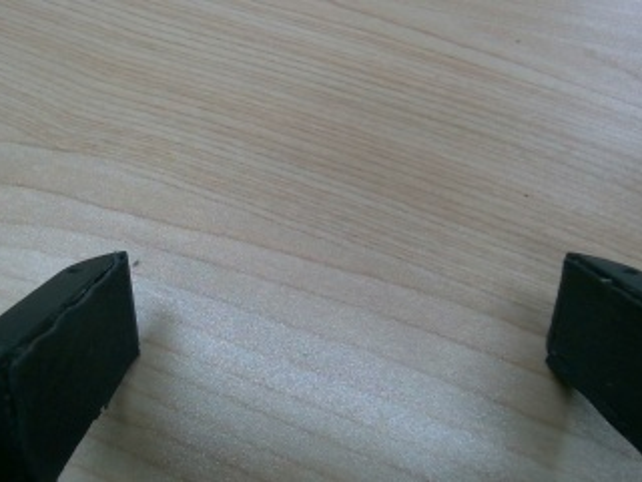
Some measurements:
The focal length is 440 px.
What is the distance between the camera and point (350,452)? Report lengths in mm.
Its depth is about 86 mm.
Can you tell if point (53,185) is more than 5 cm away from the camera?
Yes
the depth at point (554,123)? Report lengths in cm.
It's about 12.7 cm away.
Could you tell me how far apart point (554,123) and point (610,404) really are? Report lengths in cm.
I get 8.3 cm.
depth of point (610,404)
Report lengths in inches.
Somewhere near 2.8 in.
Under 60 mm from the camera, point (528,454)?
No
